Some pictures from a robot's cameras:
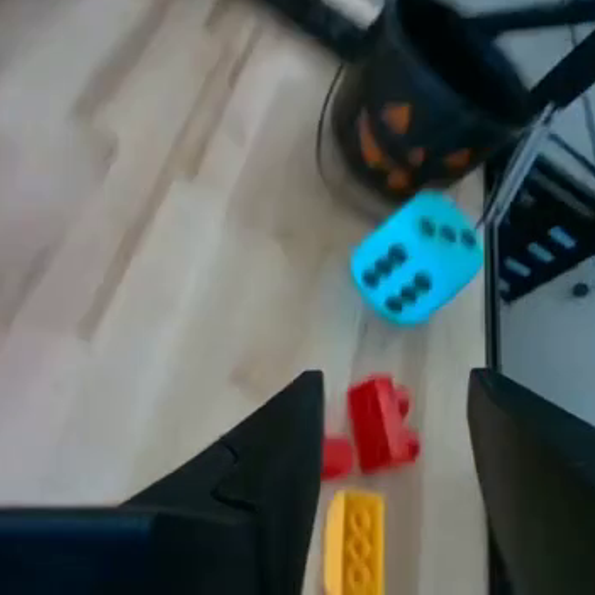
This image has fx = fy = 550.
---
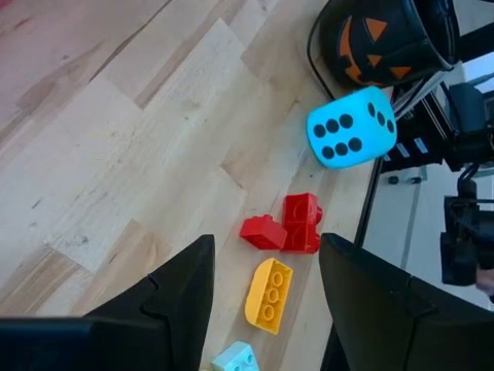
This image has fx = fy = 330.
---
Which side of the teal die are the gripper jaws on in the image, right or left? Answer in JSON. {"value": "left"}
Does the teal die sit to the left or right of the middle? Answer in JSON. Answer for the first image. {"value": "right"}
